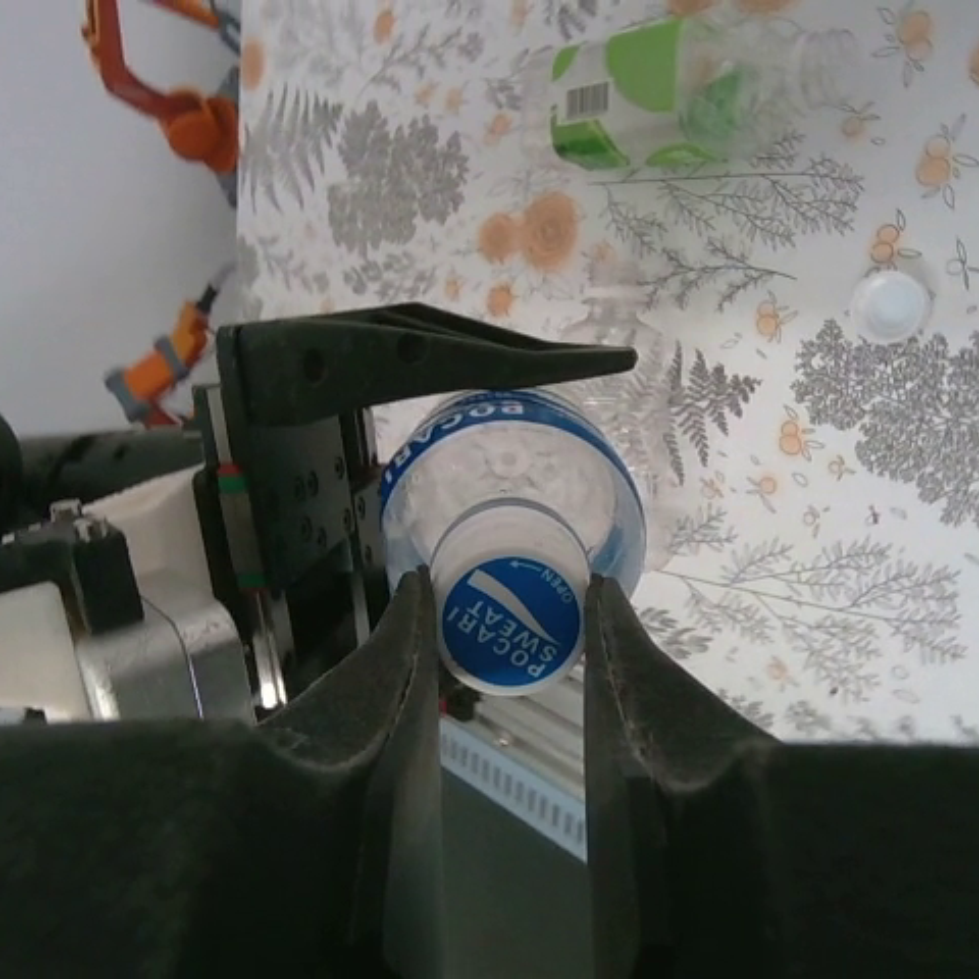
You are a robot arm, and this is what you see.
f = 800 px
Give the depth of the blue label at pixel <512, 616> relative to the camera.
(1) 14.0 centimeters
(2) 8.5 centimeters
(1)
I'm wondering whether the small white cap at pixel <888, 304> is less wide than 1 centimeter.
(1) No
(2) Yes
(1)
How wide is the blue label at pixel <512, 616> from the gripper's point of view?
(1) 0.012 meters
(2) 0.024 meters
(2)
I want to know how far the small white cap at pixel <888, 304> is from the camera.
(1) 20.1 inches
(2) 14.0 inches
(2)
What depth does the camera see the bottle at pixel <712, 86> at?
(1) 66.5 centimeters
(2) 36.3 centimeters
(2)
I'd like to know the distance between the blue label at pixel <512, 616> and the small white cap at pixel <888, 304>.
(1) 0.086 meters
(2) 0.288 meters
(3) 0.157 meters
(2)
